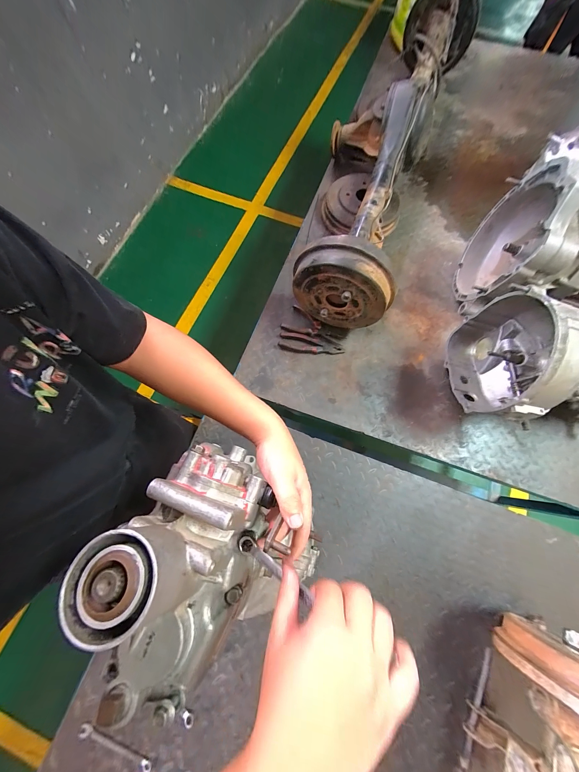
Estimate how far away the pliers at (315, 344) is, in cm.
76.1
